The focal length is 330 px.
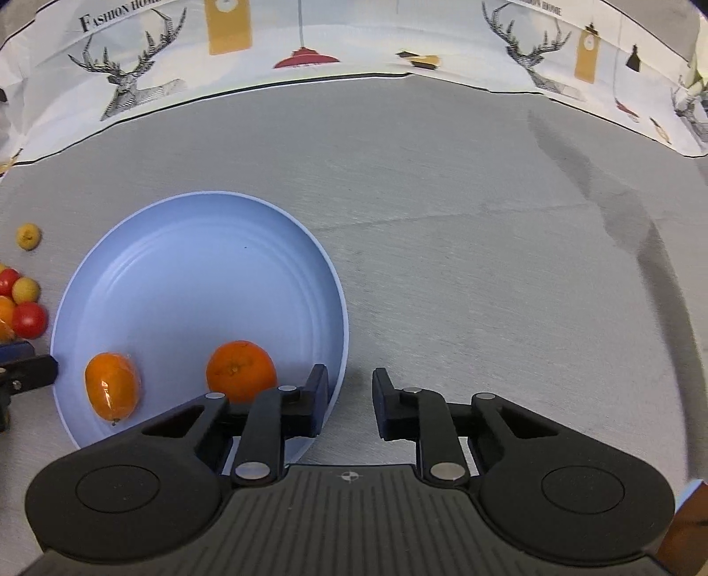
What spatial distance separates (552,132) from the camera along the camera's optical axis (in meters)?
0.304

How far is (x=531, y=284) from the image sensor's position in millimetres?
224

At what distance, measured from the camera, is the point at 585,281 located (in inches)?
9.07

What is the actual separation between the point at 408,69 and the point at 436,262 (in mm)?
268

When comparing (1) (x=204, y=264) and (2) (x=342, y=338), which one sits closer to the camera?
(2) (x=342, y=338)

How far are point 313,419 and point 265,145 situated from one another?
250 mm

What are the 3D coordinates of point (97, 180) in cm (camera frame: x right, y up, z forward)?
(-25.4, 11.7, 24.4)

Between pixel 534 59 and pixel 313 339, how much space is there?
596 millimetres

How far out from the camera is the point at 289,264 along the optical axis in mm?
177

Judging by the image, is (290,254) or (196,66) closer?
(290,254)

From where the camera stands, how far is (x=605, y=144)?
32.3 cm

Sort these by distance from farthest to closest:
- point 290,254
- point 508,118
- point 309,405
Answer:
1. point 508,118
2. point 290,254
3. point 309,405

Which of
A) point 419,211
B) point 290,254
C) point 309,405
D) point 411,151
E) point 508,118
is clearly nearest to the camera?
point 309,405

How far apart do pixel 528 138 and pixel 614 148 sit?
19.2 cm

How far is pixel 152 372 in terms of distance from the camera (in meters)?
0.154

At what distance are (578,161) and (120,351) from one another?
448 millimetres

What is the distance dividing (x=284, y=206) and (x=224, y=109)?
0.160 m

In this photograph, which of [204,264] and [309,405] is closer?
[309,405]

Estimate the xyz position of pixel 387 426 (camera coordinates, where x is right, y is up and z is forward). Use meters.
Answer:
(0.011, -0.038, 0.092)

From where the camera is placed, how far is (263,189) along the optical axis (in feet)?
0.801

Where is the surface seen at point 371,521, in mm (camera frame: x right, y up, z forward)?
(4, -37, 46)

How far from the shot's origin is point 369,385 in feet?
0.615

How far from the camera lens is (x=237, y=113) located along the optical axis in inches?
11.21
